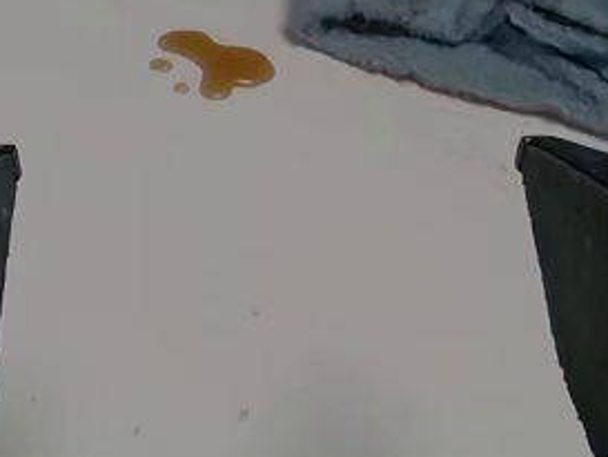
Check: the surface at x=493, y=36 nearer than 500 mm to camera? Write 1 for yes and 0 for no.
1
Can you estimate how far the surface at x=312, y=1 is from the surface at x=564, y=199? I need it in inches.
Around 8.7 in, point to point.
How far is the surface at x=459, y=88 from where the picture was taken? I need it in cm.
Somewhere near 30.6 cm.
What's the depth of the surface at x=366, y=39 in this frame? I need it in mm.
About 316 mm from the camera.
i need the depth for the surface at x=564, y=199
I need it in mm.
The depth is 117 mm.
